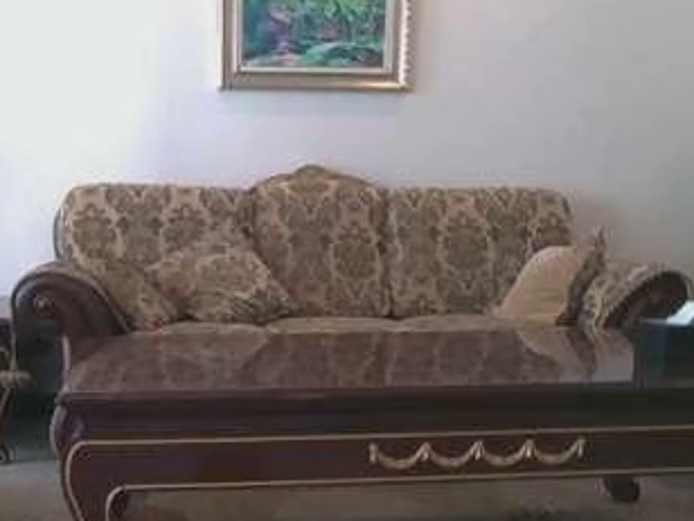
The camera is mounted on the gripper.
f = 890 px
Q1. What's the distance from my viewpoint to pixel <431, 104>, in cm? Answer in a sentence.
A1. The distance between the lens and pixel <431, 104> is 396.7 centimetres.

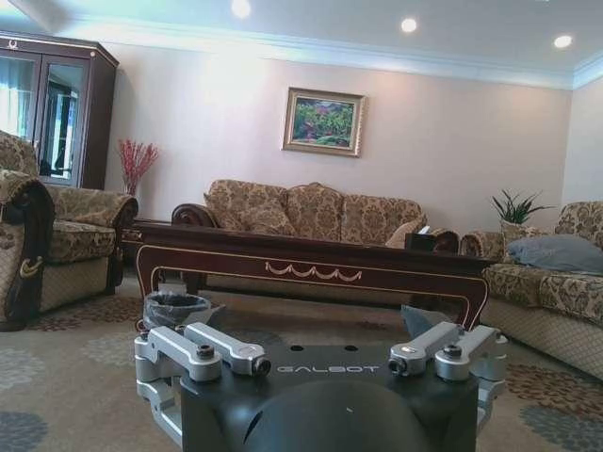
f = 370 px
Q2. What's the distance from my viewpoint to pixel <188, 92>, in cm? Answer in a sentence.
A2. The distance between the lens and pixel <188, 92> is 381.3 centimetres.

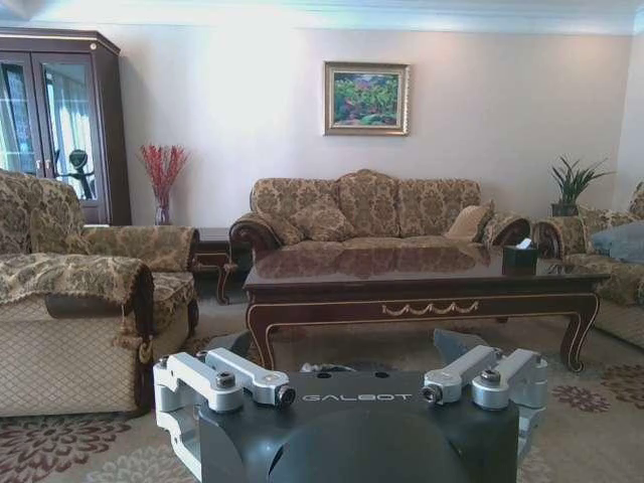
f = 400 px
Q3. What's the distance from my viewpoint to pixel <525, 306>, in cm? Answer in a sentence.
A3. The distance between the lens and pixel <525, 306> is 187.0 centimetres.

